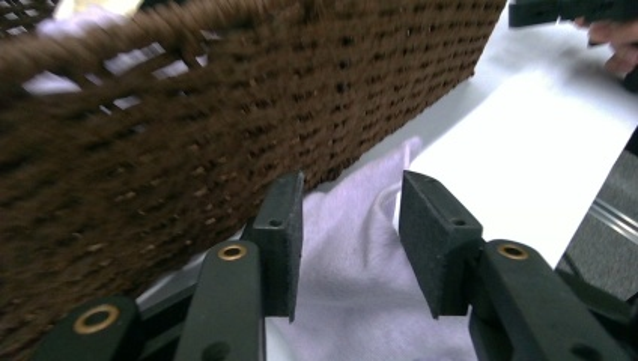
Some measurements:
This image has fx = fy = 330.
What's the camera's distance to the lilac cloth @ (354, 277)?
0.162 meters
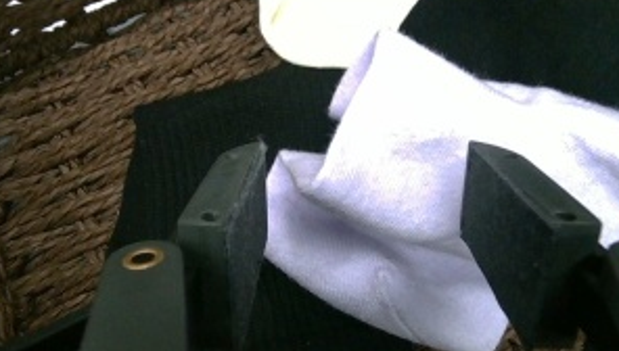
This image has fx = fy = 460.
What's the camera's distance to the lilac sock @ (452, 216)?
0.097 meters
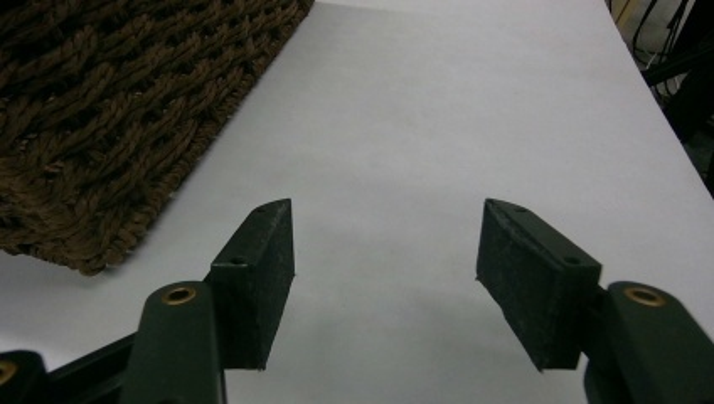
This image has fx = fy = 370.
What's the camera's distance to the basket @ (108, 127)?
0.115 meters
